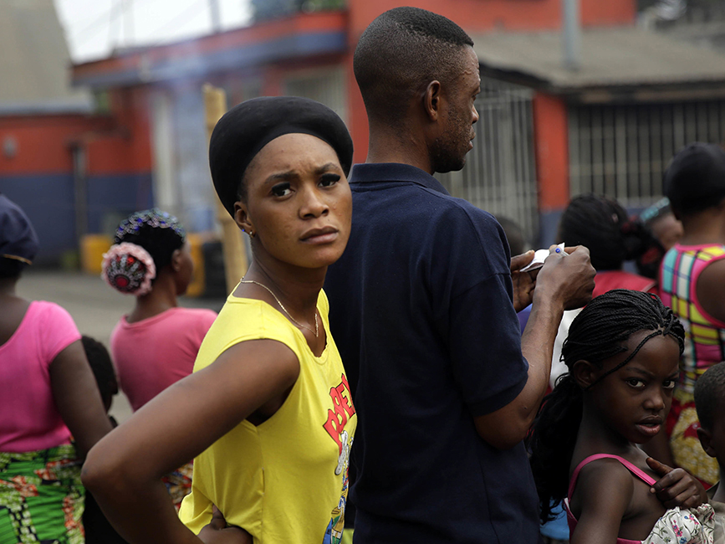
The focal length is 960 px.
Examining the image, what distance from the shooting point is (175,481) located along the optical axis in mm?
3256

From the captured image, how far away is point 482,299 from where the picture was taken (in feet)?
6.15

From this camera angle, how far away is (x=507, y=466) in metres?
1.99

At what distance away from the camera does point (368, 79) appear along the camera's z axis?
2.09m

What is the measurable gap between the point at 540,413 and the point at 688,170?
1134 mm

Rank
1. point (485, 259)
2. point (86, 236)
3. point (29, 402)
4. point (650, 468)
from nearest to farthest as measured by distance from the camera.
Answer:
1. point (485, 259)
2. point (650, 468)
3. point (29, 402)
4. point (86, 236)

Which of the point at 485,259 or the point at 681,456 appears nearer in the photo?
the point at 485,259

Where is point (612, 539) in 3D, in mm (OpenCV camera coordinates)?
(560, 598, 2160)

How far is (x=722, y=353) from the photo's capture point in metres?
3.05

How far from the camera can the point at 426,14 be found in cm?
206

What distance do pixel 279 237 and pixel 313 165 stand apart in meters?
0.14

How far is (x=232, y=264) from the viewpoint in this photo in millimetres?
4939

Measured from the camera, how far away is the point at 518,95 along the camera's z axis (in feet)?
41.6

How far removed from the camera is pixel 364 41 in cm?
211

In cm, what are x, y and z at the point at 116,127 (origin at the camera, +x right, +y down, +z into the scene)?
(-506, -297, 1962)

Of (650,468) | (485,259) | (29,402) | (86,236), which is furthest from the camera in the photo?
(86,236)

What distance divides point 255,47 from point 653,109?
19.4 ft

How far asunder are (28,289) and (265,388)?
50.1 feet

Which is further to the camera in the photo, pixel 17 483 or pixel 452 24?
pixel 17 483

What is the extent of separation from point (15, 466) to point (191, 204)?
49.4ft

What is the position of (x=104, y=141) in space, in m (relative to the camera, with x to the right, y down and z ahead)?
(-5.20, -2.63, 19.16)

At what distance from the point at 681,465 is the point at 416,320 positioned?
5.26ft

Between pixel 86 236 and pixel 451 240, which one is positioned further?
pixel 86 236
